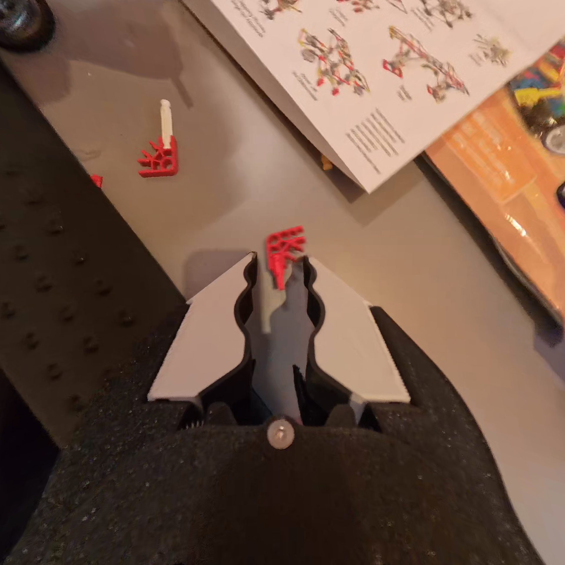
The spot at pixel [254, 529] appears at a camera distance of 39mm.
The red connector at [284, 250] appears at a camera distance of 152mm.
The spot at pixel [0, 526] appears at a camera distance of 172mm.
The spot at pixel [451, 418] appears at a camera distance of 58mm.
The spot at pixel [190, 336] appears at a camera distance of 80mm.
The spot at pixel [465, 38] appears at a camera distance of 142mm.
